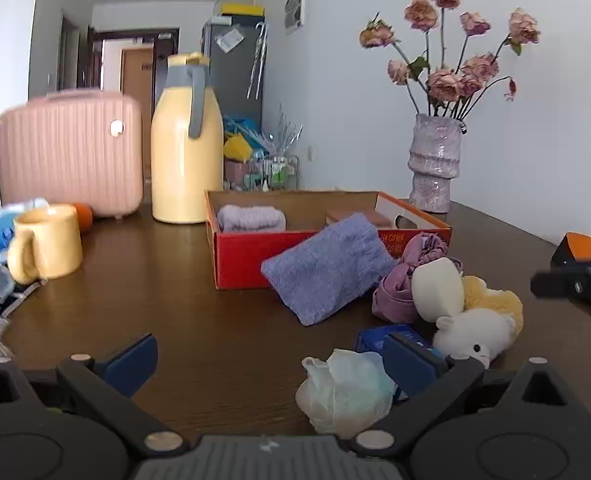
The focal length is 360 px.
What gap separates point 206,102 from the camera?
593mm

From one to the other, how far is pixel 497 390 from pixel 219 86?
330.3 cm

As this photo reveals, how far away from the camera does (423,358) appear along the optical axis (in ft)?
0.344

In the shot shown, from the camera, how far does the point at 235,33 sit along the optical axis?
2822mm

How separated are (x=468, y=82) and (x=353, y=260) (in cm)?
56.5

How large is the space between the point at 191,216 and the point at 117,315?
0.318m

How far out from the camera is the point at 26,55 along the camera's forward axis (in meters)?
1.878

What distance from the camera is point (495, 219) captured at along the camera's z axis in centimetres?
86.0

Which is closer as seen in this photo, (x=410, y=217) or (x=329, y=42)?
(x=410, y=217)

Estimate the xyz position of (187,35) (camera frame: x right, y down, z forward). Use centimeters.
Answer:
(-137.8, -269.8, 405.3)

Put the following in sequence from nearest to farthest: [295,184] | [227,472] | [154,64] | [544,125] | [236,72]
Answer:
[227,472]
[544,125]
[295,184]
[236,72]
[154,64]

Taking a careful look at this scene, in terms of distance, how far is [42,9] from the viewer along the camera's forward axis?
1932 millimetres

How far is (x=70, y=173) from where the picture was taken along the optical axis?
1.849ft

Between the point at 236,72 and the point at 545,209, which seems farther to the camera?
the point at 236,72

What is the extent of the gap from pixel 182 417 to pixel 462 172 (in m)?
1.046

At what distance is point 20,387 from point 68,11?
4.118 meters

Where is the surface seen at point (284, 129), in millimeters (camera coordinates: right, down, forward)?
(-73, -819, 2612)

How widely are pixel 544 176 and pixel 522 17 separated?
386 millimetres

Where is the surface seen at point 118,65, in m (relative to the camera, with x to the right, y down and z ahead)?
(-2.384, -2.423, 4.127)

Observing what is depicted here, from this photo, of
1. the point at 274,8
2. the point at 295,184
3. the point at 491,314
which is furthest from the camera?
the point at 274,8

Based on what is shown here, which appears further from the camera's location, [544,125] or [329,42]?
[329,42]

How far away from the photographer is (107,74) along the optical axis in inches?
161.61

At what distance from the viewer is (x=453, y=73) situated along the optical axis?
62.8 centimetres
